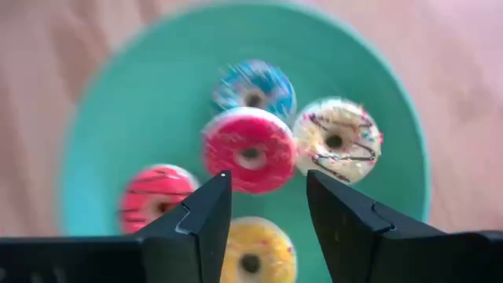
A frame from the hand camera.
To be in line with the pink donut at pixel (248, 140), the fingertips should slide 1 cm to the left.
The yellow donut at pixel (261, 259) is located 5 cm from the end effector's fingertips.
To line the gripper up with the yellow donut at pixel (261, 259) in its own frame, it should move 1 cm to the left and 5 cm down.
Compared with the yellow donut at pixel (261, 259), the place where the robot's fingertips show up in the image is higher.
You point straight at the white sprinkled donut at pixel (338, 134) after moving 4 cm to the right and 1 cm up.
